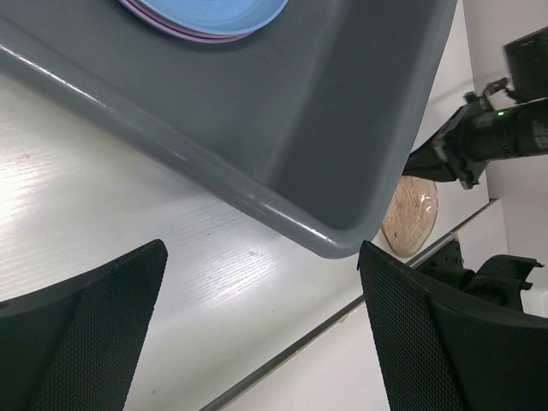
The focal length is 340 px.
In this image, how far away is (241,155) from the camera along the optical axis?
1.134ft

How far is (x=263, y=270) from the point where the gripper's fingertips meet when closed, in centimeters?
22.8

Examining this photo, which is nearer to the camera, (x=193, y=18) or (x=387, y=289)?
(x=387, y=289)

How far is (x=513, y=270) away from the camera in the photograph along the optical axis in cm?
44.7

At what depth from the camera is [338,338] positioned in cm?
43.5

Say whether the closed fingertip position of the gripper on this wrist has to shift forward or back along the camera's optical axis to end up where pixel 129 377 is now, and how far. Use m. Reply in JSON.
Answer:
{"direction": "back", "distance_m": 0.037}

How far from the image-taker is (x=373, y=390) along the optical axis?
0.48 m

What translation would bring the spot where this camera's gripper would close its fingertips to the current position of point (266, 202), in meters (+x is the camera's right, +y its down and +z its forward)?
(0.002, -0.020, 0.054)

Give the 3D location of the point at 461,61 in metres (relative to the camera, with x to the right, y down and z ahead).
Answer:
(0.342, -0.269, 0.606)

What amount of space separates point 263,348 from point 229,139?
230mm

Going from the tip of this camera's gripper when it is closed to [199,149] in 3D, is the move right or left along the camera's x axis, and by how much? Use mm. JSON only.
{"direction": "left", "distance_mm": 33}

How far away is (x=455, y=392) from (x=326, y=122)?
0.30 m

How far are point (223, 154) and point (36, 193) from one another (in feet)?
0.52

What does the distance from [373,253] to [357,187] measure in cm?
15.7

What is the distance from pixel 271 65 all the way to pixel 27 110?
0.23 metres

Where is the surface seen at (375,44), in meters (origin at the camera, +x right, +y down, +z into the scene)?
(0.105, -0.170, 0.345)

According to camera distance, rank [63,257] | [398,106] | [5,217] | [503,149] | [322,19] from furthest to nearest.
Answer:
[322,19], [503,149], [398,106], [63,257], [5,217]

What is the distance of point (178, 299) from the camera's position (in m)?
0.32

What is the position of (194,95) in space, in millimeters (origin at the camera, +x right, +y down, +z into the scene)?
(-75, -107, 317)

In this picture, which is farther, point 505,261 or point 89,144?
point 505,261

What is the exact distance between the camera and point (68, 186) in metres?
0.26

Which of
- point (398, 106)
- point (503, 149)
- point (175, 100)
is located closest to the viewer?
point (398, 106)

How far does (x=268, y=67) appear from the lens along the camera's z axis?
36.2 centimetres

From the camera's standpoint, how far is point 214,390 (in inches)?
13.49

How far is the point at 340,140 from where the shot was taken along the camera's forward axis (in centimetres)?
31.8

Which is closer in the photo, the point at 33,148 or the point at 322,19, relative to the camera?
the point at 33,148

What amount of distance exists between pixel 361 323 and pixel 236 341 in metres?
0.19
